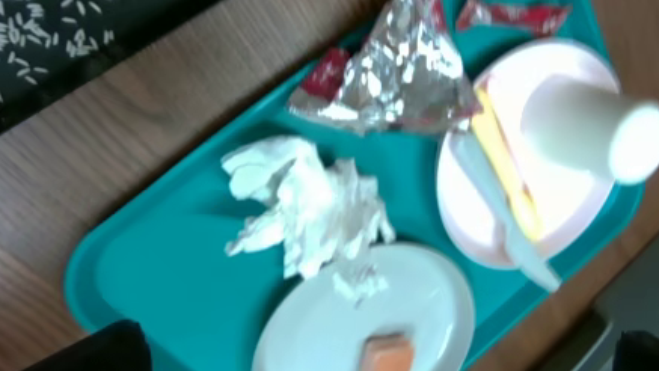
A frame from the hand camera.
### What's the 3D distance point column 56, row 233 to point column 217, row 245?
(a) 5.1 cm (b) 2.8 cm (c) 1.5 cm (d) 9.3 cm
d

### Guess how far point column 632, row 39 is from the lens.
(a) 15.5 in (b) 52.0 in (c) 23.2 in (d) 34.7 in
a

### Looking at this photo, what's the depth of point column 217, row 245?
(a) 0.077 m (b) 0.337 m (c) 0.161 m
b

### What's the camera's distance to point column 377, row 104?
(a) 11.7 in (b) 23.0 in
a

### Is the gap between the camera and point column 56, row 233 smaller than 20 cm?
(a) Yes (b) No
b

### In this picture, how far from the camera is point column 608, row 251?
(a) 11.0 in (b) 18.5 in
b

